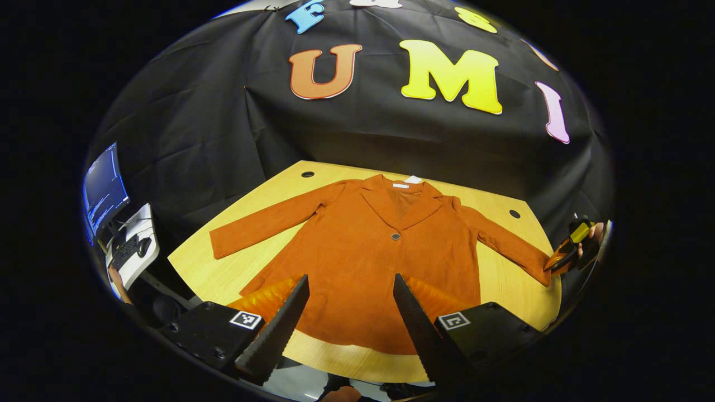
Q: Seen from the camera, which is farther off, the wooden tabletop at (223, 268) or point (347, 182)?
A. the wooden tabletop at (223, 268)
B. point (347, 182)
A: B. point (347, 182)
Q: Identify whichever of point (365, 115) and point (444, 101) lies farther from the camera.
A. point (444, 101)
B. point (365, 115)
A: B. point (365, 115)
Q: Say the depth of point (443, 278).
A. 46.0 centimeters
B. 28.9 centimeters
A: B. 28.9 centimeters
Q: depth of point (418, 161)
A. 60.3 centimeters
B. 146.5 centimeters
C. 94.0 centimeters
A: A. 60.3 centimeters
